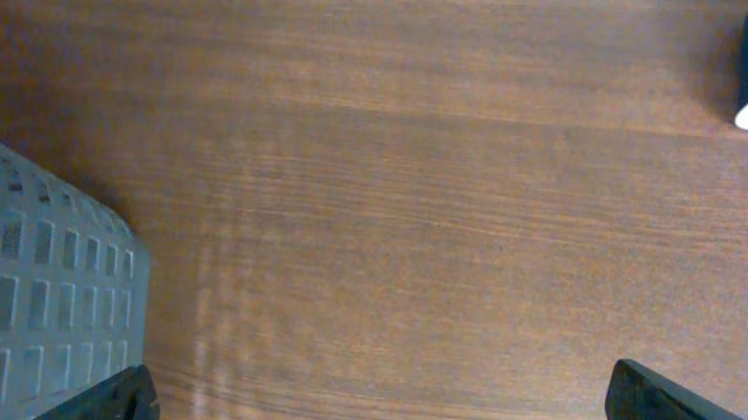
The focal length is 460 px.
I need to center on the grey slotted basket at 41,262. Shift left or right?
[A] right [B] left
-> [B] left
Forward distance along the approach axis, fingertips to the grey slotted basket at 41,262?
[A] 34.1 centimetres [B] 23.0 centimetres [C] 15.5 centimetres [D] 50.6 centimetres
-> [C] 15.5 centimetres
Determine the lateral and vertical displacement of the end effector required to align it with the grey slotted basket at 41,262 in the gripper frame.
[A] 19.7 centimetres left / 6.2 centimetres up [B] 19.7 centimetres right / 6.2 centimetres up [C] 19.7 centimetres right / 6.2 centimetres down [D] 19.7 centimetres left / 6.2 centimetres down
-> [D] 19.7 centimetres left / 6.2 centimetres down
